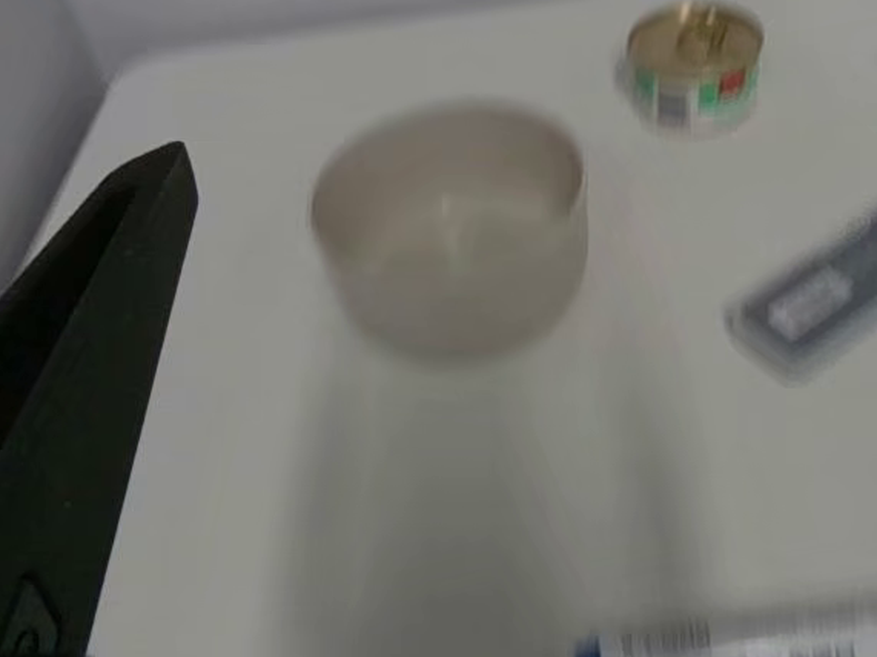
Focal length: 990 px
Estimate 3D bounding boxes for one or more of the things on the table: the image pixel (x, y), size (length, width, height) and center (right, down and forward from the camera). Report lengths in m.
- beige bowl: [450, 231]; [0.110, 0.108, 0.060]; [0.010, -0.036, 0.410] m

